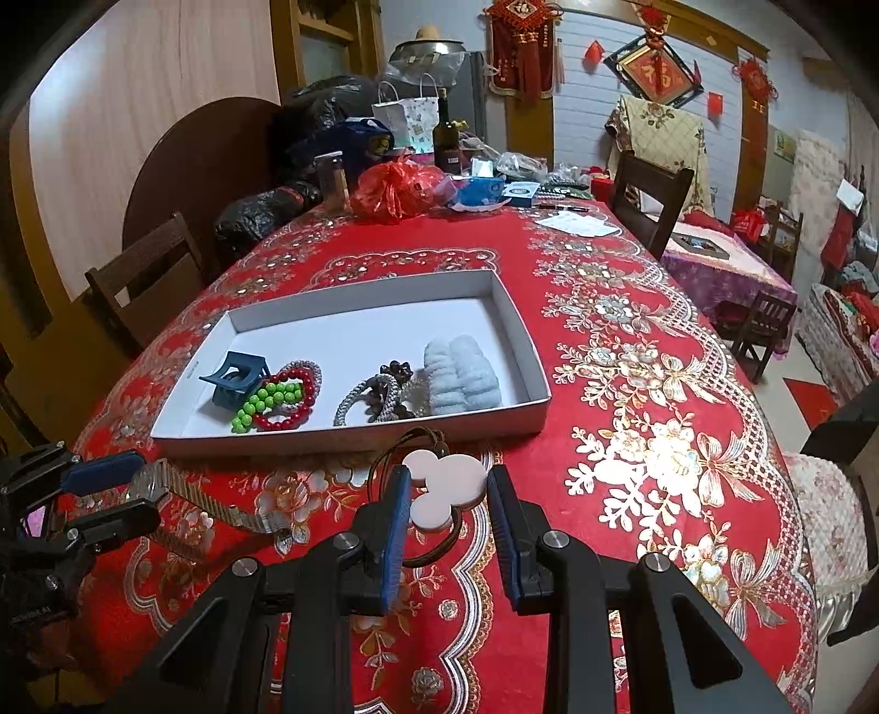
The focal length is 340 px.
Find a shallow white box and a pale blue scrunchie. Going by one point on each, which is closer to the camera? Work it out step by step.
Shallow white box: at (352, 328), depth ~ 35.6 cm
Pale blue scrunchie: at (462, 380), depth ~ 22.8 cm
Compare the depths: 22.8 < 35.6
Closer to the camera: pale blue scrunchie
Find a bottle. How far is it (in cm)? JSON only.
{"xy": [446, 137], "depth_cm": 76.6}
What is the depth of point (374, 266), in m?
0.484
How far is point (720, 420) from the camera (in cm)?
22.4
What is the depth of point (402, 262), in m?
0.483
